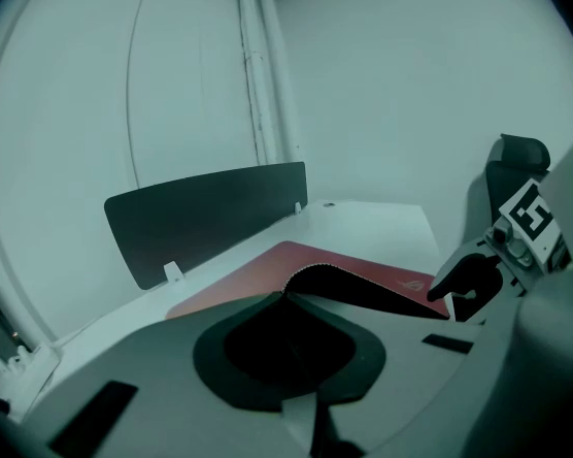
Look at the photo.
**Which one is more distant from the lens: the spot at column 179, row 162 or the spot at column 187, row 306?**
I'd go with the spot at column 179, row 162.

**Which one is more distant from the lens: the mat at column 262, row 276 or the spot at column 221, row 181?**
I'd go with the spot at column 221, row 181.

**Which one is more distant from the lens: the spot at column 301, row 186 or the spot at column 379, row 225?**
I'd go with the spot at column 301, row 186.

**Which one is more distant from the lens: the spot at column 226, row 163 or the spot at column 145, row 199?**
I'd go with the spot at column 226, row 163.

